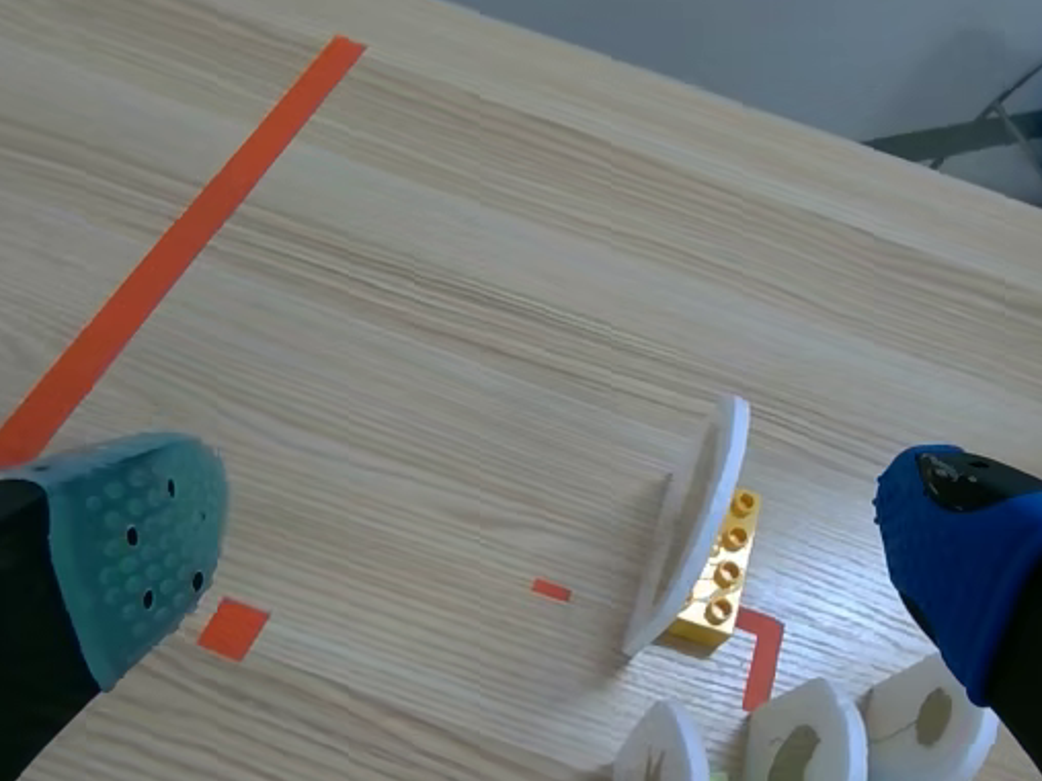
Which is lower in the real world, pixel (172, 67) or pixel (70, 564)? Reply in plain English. Pixel (172, 67) is lower.
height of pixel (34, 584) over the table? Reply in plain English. Its height is 236 millimeters.
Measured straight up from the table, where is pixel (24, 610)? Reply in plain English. Its height is 236 millimeters.
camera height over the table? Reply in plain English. The camera is at 324 millimeters.
